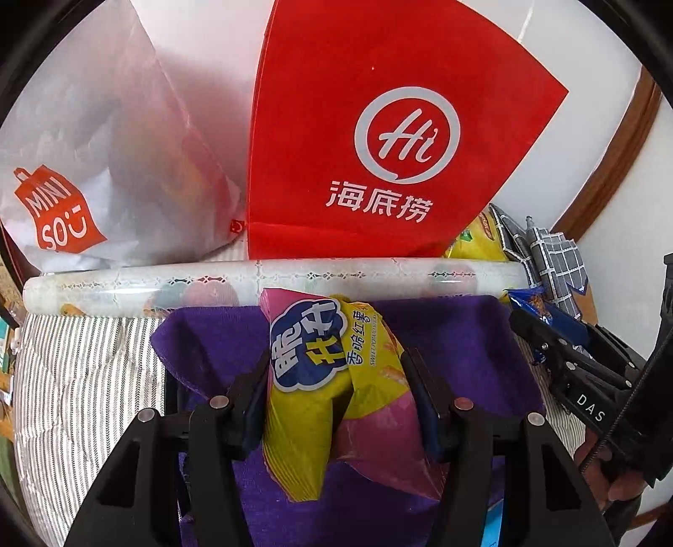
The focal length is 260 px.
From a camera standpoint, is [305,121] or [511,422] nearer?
[511,422]

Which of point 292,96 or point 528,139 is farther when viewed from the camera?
point 528,139

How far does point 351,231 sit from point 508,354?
221mm

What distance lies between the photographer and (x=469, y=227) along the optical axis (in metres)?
0.32

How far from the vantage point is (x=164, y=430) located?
6.0 cm

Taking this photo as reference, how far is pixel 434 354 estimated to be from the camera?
0.24m

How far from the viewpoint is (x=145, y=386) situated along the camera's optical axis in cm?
15.4

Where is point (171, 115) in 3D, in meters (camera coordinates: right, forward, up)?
(-0.127, 0.130, 0.128)

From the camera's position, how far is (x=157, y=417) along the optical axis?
61 mm

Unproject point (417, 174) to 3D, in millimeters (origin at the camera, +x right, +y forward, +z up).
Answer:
(63, 192, 92)

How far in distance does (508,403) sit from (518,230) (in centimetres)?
27.2

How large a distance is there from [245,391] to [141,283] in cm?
14.9

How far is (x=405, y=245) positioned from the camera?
0.860 feet

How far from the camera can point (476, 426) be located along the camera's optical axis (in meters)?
0.06

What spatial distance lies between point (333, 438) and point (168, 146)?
20.3 cm

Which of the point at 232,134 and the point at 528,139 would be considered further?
the point at 232,134

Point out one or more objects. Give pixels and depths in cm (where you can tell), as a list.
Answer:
- striped sheet (76,370)
- red paper bag (379,147): 17.0 cm
- purple cloth (463,337): 25.6 cm
- white Miniso plastic bag (84,147)
- rolled mat (295,274): 20.0 cm

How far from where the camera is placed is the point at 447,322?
25.4cm
